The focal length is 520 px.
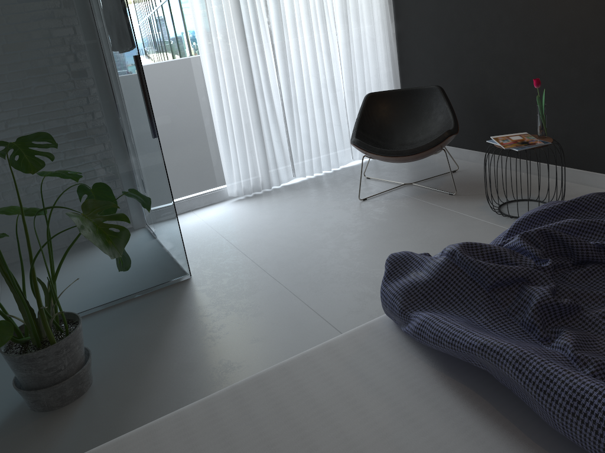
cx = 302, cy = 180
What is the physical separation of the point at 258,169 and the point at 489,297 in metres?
3.17

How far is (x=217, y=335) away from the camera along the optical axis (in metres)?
2.39

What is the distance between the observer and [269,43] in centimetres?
419

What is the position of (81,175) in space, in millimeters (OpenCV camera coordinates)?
(-1039, -21, 2451)

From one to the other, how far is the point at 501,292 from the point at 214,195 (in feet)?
10.5

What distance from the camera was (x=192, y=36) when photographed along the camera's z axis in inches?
158

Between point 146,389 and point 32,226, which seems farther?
point 32,226

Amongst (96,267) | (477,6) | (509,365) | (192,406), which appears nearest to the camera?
(509,365)

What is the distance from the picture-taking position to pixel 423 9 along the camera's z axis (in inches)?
171

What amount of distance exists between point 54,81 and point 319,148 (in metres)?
2.46

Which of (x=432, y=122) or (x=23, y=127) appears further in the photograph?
(x=432, y=122)

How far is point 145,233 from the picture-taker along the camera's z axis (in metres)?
2.85

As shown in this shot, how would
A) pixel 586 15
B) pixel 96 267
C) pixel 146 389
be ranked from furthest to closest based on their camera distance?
pixel 586 15 > pixel 96 267 > pixel 146 389

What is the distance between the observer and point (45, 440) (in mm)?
1892

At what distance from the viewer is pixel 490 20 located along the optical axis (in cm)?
378

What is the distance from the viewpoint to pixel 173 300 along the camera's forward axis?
2.78m

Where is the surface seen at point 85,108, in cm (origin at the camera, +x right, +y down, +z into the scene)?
(-107, -36, 259)

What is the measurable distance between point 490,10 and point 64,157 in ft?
9.85

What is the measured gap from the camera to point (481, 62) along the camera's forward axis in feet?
13.0

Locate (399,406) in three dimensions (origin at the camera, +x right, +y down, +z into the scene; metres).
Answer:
(0.22, 0.51, 1.19)

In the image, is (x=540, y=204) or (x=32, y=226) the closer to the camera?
(x=32, y=226)

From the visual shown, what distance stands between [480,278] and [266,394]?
2.01ft

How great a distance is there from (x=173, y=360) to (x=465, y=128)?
3026mm
